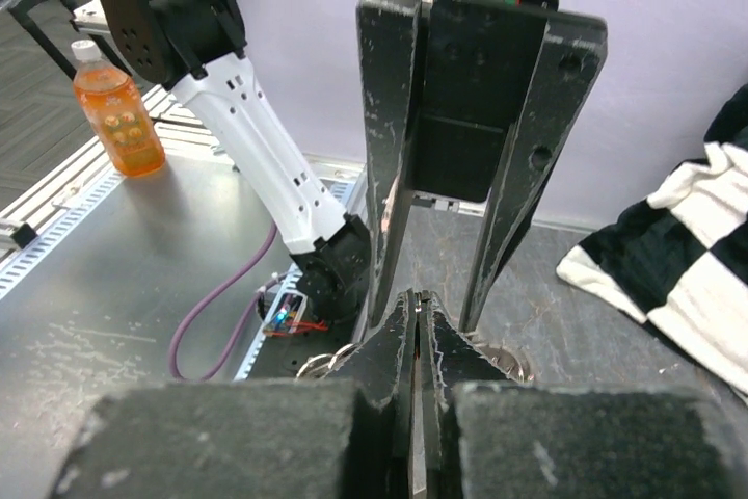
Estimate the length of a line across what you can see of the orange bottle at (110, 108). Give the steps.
True size: about 8.1 cm
Opposite edges: (88, 120), (139, 94)
Apparent size = sqrt((139 - 88)^2 + (120 - 94)^2) = 57 px
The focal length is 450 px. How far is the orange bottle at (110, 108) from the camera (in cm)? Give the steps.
Depth = focal length * true size / apparent size = 450 * 8.1 / 57 = 63.9 cm
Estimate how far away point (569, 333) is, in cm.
59.1
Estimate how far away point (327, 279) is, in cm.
48.2
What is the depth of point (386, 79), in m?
0.160
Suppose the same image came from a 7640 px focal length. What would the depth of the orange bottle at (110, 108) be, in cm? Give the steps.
Depth = focal length * true size / apparent size = 7640 * 8.1 / 57 = 1085.7 cm
